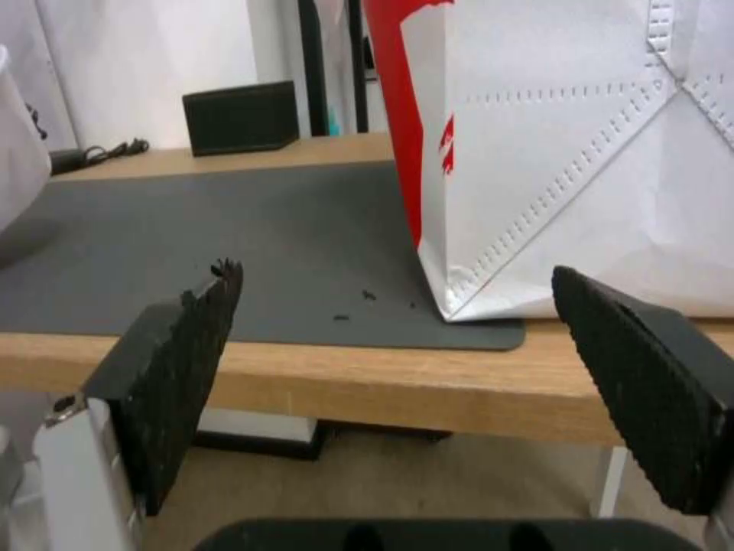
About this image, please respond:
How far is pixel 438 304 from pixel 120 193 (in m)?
0.606

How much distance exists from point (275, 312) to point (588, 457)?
46.30 inches

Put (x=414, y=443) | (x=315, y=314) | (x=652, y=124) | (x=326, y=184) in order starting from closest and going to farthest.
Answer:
(x=652, y=124) → (x=315, y=314) → (x=326, y=184) → (x=414, y=443)

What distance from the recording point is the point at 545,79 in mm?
188

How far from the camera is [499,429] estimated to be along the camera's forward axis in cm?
20.5

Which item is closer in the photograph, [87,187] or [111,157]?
[87,187]

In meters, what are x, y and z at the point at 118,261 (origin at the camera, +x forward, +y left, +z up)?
(0.399, 0.269, 0.011)

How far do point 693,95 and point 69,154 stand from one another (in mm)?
1052

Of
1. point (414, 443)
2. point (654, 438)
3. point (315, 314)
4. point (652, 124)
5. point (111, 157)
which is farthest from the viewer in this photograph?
point (414, 443)

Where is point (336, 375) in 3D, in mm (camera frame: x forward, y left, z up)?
(222, 19, -45)

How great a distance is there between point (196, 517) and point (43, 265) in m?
0.902

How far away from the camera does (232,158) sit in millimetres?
757

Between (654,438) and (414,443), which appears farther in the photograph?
(414,443)

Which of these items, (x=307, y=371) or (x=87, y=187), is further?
(x=87, y=187)

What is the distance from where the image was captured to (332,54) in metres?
1.142

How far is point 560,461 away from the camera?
1.110 m

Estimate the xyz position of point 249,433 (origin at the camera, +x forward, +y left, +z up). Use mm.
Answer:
(1235, 393, -396)

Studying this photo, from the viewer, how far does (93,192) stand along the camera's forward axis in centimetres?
63.6

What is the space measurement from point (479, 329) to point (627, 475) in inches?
43.24

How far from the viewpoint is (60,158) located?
806 mm

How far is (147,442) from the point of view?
7.7 cm

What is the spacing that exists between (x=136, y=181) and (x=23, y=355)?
0.442m

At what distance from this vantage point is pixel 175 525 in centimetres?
109.8
